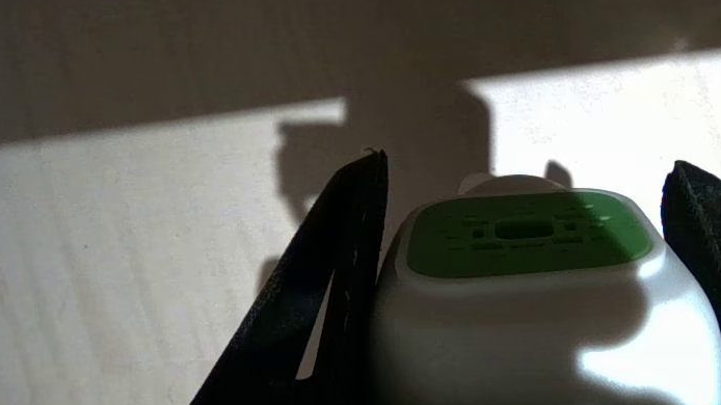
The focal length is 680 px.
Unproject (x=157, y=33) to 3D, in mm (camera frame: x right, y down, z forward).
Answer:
(-67, -57, 242)

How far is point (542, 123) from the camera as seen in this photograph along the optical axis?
229 millimetres

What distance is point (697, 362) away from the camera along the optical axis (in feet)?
0.238

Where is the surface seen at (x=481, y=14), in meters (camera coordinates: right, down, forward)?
(0.042, -0.065, 0.231)

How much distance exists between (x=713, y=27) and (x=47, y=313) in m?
0.250

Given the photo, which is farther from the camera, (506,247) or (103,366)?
(103,366)

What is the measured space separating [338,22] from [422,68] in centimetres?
3.3

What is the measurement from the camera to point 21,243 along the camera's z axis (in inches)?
9.70

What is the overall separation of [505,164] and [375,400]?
0.529 ft

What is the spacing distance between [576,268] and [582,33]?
0.558ft

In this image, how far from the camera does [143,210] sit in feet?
0.796

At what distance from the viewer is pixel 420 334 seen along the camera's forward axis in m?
0.077

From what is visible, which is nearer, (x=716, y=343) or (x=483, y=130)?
(x=716, y=343)

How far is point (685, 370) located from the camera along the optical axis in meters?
0.072

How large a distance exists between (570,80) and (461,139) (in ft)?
0.143

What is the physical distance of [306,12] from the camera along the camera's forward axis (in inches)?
9.32

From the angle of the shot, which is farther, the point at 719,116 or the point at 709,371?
the point at 719,116

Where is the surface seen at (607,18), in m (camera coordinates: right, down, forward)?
(0.086, -0.065, 0.226)

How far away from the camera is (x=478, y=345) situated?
0.075m

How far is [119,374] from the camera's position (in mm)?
244
